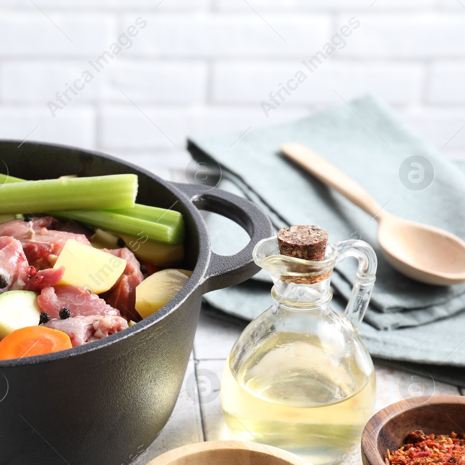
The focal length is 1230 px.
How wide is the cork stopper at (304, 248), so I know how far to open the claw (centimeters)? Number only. 2.3
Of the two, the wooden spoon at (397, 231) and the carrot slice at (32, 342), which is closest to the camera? carrot slice
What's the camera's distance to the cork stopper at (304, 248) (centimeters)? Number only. 59.4
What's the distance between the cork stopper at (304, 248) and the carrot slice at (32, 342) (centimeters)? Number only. 13.9
